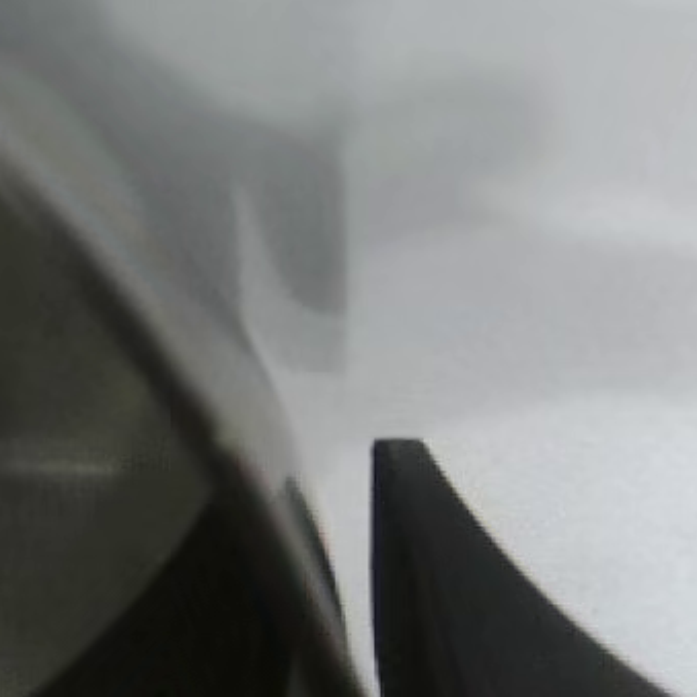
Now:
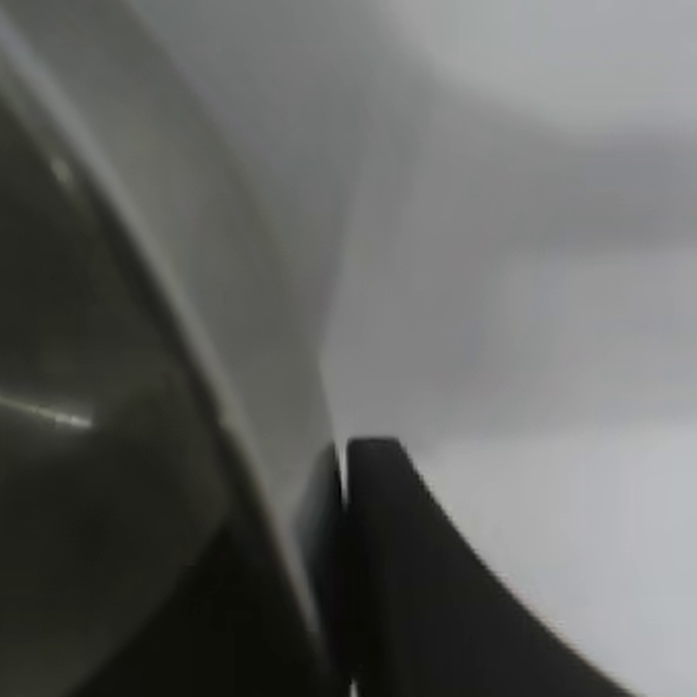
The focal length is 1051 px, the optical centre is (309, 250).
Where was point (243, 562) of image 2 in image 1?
on the gripper
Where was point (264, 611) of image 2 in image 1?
on the gripper
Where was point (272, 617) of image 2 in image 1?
on the gripper
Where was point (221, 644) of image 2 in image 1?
on the gripper
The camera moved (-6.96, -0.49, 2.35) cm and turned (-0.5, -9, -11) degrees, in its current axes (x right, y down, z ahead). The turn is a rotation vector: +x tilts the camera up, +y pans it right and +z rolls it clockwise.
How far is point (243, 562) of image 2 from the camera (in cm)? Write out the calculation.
In image 1: it moves with the camera, so can't triangulate
Depth ≈ 9.1 cm
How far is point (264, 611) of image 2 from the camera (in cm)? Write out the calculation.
In image 1: it moves with the camera, so can't triangulate
Depth ≈ 8.3 cm
